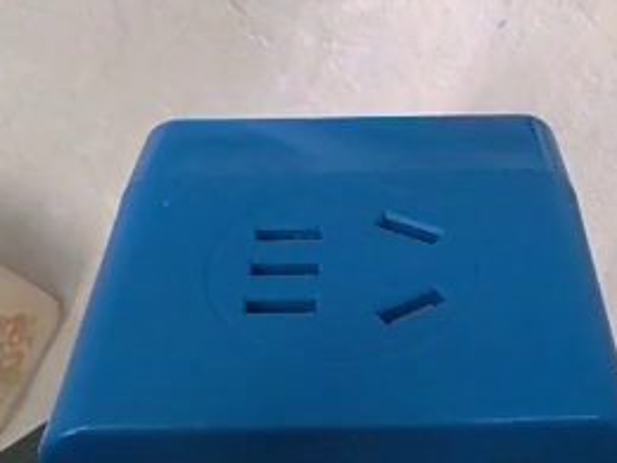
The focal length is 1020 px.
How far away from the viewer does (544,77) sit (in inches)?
11.70

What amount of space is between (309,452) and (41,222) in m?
0.248

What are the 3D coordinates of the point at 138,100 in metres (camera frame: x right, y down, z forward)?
(-0.052, -0.041, 0.330)

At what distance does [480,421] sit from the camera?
0.320 feet

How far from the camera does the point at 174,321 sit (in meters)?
0.111

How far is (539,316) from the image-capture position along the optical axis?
10.8cm

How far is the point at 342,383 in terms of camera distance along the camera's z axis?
102 mm

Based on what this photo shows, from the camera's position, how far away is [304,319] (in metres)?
0.110

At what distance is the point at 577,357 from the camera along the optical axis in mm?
103

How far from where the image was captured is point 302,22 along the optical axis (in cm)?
32.0

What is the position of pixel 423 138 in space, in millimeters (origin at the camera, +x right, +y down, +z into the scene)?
(16, -13, 139)

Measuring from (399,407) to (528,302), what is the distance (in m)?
0.020

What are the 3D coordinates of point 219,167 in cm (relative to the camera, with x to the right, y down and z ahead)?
(-1.1, -0.8, 13.5)

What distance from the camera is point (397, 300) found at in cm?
11.1

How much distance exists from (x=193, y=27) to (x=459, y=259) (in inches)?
9.03

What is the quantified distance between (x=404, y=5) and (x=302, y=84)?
40mm

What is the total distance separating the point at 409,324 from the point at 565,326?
0.055ft
